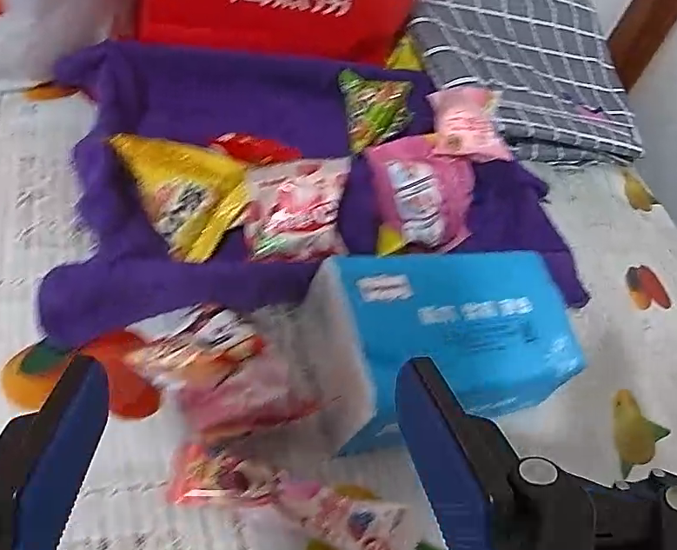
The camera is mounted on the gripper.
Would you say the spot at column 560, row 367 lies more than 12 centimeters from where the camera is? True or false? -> True.
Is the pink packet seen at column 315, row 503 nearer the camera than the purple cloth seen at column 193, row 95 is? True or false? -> True.
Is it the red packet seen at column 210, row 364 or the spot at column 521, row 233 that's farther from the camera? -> The spot at column 521, row 233.
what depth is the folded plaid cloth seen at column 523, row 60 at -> Around 53.2 centimeters.
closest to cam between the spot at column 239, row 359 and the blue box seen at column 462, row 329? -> The spot at column 239, row 359.
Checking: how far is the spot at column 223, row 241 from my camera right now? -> Around 31.9 centimeters.
